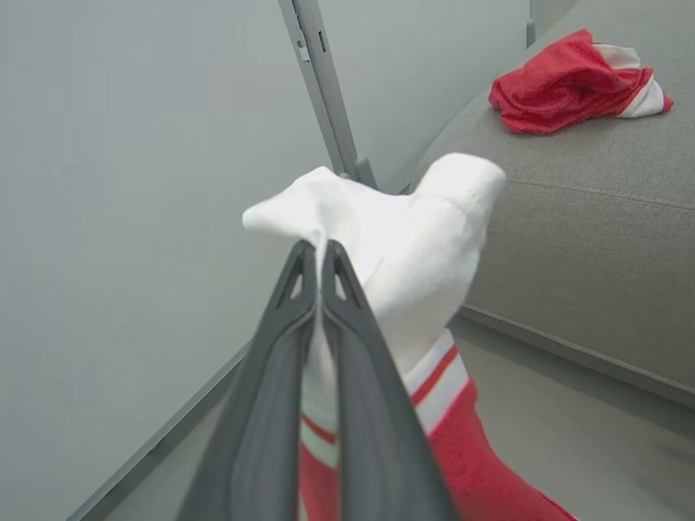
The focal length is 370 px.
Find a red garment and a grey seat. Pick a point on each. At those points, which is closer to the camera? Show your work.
Red garment: pixel (570, 86), depth ≈ 41.6 cm
Grey seat: pixel (642, 267), depth ≈ 37.1 cm
Comparison: 37.1 < 41.6
Closer to the camera: grey seat
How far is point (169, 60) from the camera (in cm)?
51.5
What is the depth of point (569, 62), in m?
0.400
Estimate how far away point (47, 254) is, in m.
0.478
